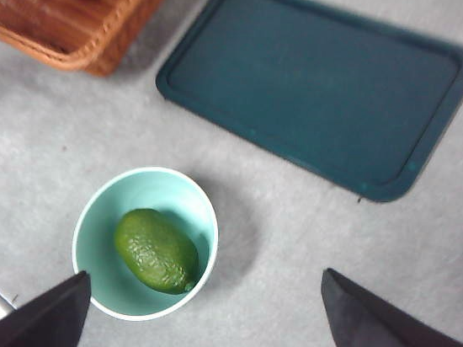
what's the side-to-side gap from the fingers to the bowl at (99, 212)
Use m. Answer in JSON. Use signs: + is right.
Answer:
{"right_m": -0.092}
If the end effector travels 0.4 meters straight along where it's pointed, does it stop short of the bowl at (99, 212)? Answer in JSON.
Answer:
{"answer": false}
